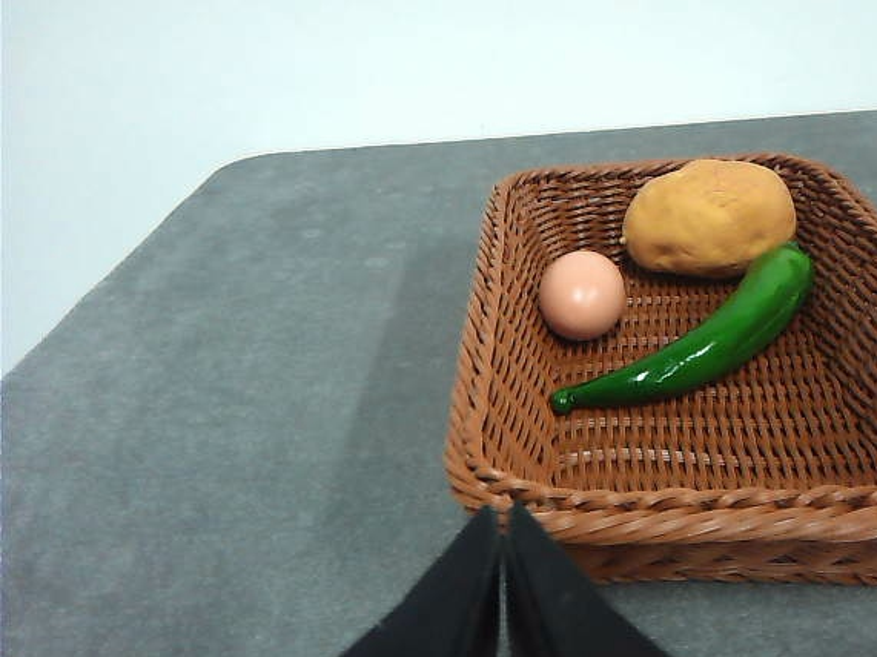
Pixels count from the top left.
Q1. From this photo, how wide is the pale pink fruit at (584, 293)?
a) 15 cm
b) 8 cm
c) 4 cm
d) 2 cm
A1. c) 4 cm

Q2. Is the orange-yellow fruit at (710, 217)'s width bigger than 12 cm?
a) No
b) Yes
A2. a) No

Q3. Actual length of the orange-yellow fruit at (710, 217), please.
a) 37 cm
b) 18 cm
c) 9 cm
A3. c) 9 cm

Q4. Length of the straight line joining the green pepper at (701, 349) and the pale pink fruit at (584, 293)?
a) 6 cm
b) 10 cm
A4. a) 6 cm

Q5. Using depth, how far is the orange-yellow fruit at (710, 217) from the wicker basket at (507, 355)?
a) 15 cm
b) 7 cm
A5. a) 15 cm

